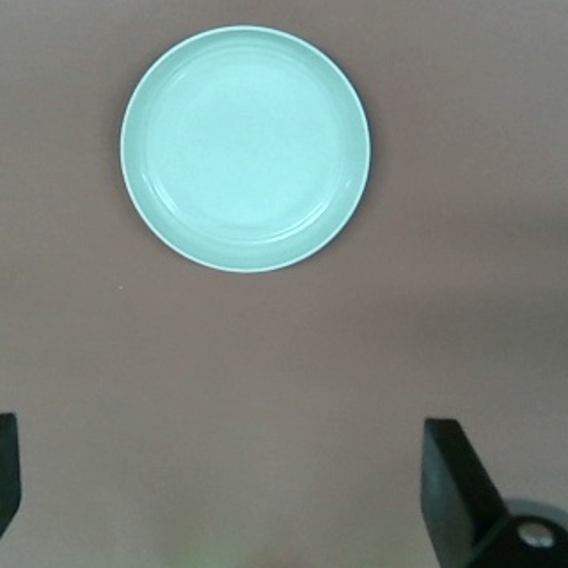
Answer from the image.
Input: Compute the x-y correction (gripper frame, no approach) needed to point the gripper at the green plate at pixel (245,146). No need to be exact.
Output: left by 1 cm; up by 4 cm
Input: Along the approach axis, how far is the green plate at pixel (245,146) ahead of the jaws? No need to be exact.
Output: approx. 41 cm
